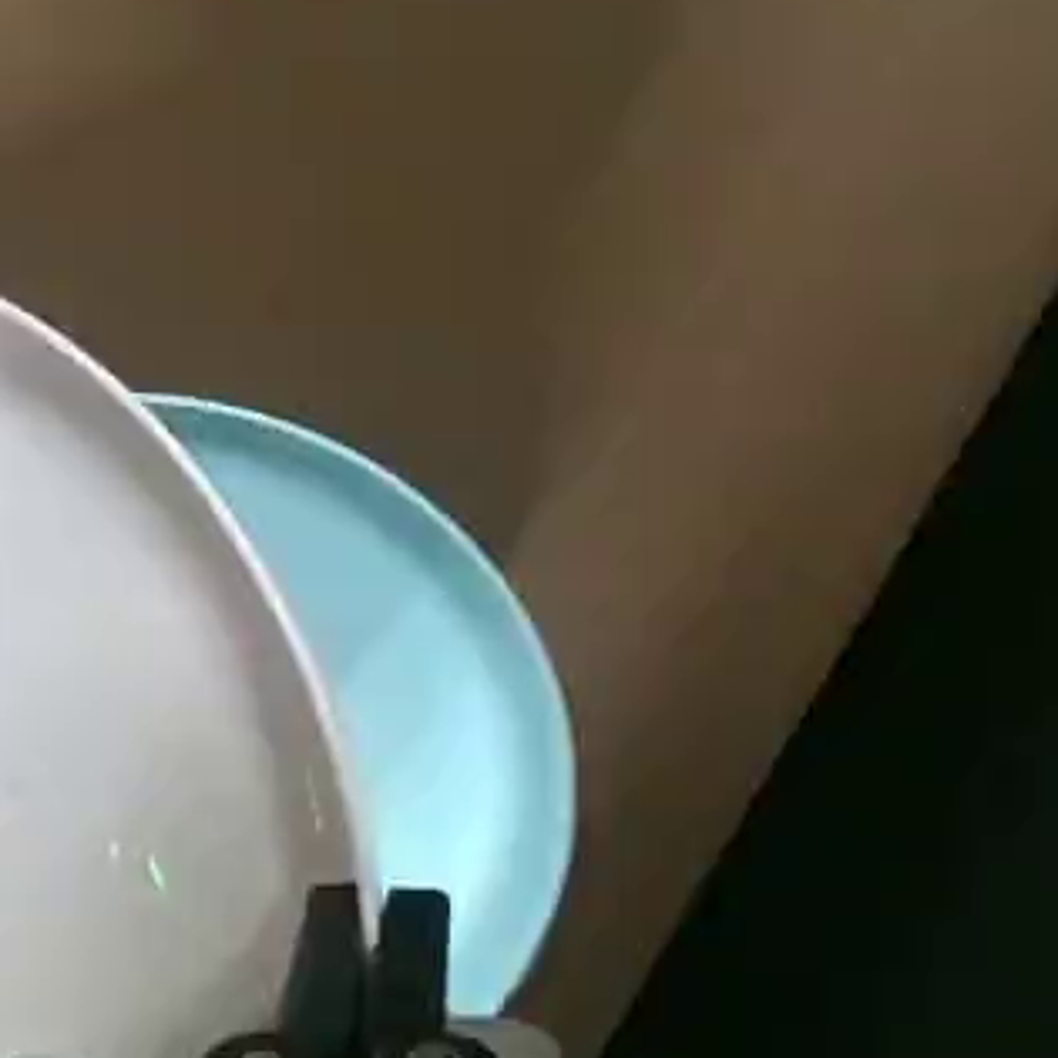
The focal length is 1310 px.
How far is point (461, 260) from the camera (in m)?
0.364
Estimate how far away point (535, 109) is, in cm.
35.4
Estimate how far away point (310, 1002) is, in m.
0.121
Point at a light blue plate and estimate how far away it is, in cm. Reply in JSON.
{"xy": [431, 656], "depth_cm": 28.6}
